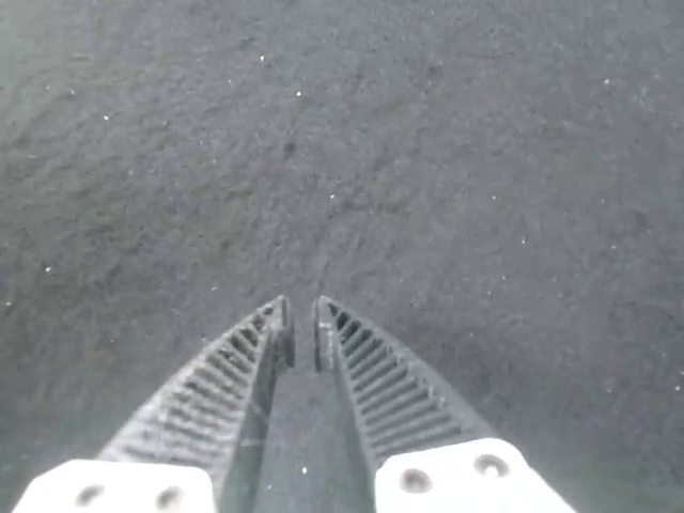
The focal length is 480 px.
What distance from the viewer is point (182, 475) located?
7.5cm

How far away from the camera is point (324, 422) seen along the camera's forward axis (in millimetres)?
157

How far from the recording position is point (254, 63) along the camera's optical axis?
19.7 centimetres

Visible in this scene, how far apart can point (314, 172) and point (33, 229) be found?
4.09 inches

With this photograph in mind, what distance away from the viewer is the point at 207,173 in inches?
7.19

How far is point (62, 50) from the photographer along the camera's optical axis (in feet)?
0.653

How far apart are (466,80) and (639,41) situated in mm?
75

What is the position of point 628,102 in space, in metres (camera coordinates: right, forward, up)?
(0.114, 0.190, 0.058)

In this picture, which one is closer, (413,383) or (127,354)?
(413,383)

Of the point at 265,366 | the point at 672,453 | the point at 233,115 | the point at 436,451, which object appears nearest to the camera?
the point at 436,451

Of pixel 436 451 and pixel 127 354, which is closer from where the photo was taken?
pixel 436 451

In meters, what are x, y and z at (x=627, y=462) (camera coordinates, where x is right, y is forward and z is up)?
(0.091, 0.151, -0.066)

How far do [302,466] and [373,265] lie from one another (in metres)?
0.069

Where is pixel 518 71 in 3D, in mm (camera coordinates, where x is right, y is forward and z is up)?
(73, 195, 71)

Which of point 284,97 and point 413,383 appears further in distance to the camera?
point 284,97

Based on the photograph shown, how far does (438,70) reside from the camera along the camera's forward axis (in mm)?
196

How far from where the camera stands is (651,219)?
0.576ft

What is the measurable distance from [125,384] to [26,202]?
7.8 cm

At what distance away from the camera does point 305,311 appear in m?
0.167

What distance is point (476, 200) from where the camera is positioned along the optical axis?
0.179 metres

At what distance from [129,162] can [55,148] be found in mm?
30

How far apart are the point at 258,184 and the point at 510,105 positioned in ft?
0.337

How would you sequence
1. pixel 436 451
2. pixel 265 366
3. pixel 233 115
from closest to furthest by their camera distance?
1. pixel 436 451
2. pixel 265 366
3. pixel 233 115
